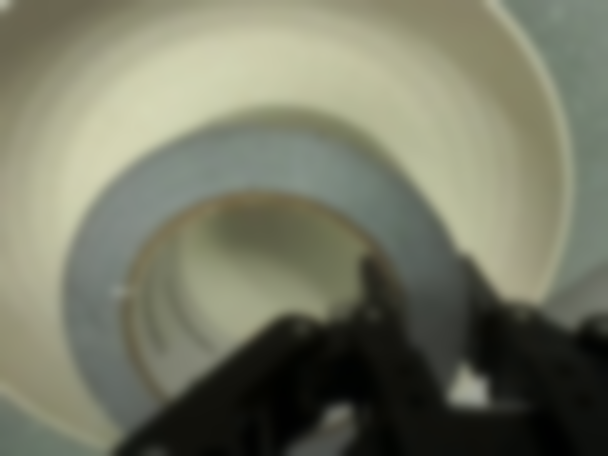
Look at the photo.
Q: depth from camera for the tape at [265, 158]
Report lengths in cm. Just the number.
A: 13.3
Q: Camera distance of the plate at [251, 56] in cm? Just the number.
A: 19.3
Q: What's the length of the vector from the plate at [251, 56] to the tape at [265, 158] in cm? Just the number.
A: 7.7
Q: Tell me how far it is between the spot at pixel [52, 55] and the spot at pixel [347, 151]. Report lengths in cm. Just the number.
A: 11.6
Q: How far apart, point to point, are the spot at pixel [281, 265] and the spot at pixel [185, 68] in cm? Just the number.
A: 9.4
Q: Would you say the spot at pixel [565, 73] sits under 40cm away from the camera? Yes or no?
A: Yes.
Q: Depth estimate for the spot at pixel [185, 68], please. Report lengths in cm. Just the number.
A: 19.2
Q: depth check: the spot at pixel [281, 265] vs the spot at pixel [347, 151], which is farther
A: spot at pixel [281, 265]
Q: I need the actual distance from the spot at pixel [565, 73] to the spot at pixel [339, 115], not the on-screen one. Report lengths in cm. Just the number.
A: 10.1
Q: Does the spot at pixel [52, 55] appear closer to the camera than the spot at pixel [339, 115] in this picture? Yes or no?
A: Yes.
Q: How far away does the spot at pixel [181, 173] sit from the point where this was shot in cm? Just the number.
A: 13.4
